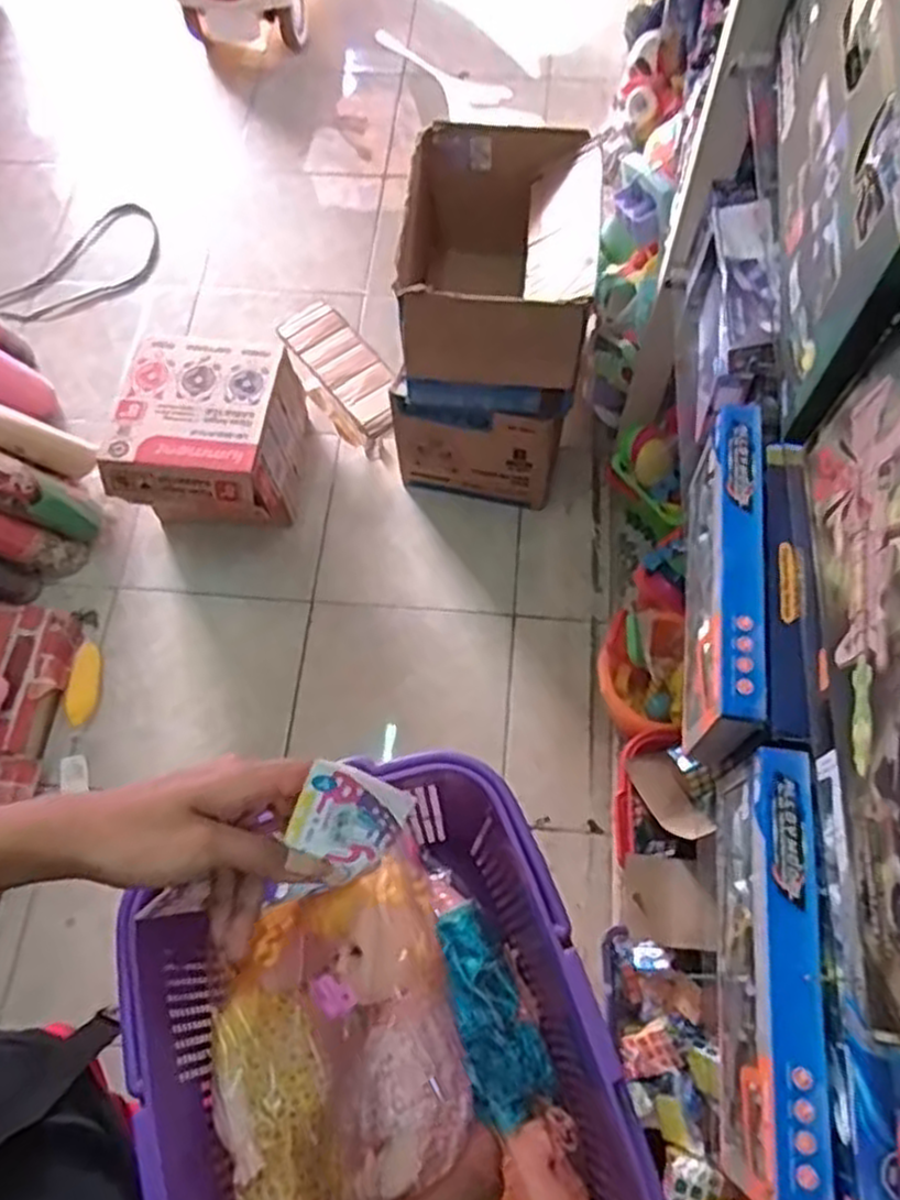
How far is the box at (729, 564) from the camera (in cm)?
87.2
